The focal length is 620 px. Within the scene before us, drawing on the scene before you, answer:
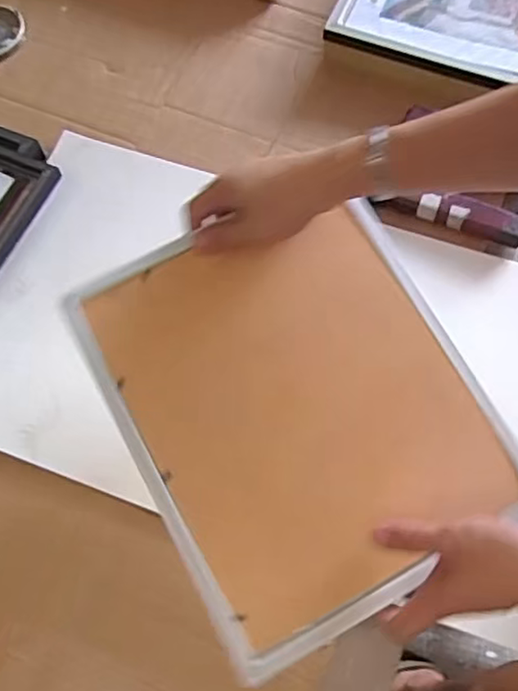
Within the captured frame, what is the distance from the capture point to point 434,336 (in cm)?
50.4

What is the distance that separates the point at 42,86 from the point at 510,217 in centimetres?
54.6

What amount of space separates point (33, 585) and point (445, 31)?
2.330 ft

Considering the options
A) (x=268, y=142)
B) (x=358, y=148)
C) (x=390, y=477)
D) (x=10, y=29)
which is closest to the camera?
(x=358, y=148)

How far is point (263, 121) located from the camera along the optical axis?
0.71 m

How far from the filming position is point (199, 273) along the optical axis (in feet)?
1.67

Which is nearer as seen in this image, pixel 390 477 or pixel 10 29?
pixel 390 477

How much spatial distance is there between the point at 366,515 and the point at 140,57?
23.12 inches

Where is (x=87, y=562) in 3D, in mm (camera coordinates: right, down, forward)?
(-149, 189, 529)

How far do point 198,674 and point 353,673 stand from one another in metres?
0.13

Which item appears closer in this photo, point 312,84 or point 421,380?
point 421,380

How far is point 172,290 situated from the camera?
0.51 m

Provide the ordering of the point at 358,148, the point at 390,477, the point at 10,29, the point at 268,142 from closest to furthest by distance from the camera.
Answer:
the point at 358,148 < the point at 390,477 < the point at 268,142 < the point at 10,29

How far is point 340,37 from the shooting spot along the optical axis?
0.70m

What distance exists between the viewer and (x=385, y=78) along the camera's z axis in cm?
70.4

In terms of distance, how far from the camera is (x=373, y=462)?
0.49 m

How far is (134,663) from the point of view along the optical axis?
0.50 metres

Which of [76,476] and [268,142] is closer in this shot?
[76,476]

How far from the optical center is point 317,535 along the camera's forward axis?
0.47 m

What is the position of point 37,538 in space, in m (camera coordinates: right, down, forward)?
(-0.197, 0.171, 0.541)

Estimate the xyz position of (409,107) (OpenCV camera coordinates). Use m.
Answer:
(0.168, -0.264, 0.698)

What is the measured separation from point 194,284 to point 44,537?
0.856 feet

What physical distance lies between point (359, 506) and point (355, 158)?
0.26 metres
